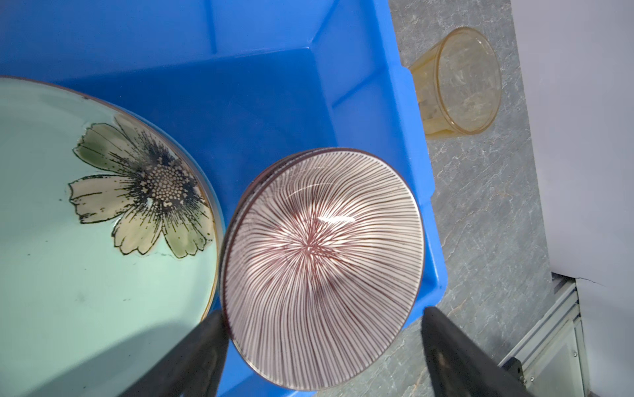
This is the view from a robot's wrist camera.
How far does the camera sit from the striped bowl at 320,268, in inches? Looks like 6.1 in.
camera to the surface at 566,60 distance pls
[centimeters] The surface at 566,60 sits about 33.2 cm away.
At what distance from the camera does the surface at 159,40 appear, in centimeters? It's 15.2 cm away.
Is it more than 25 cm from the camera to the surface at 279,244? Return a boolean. False
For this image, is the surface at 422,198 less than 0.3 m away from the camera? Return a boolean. True
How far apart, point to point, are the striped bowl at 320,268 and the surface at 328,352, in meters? About 0.046 m.
